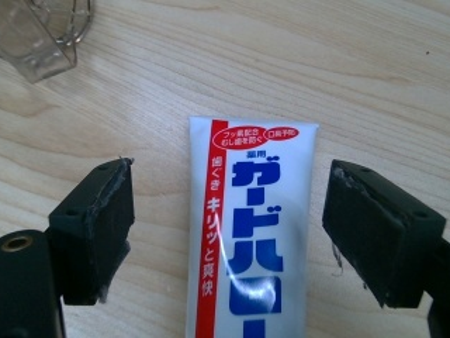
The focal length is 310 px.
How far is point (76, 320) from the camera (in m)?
0.13
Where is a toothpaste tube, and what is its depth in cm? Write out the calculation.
Pixel: (252, 155)
Edge pixels: (192, 227), (307, 229)
Size in pixels = √((307 - 192)² + (229 - 227)²) = 115 px
Physical size ≈ 4.5 cm
Depth = focal length · physical size / size in pixels = 310 · 4.5 / 115 = 12.1 cm
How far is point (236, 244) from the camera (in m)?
0.11
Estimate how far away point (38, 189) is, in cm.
14.7
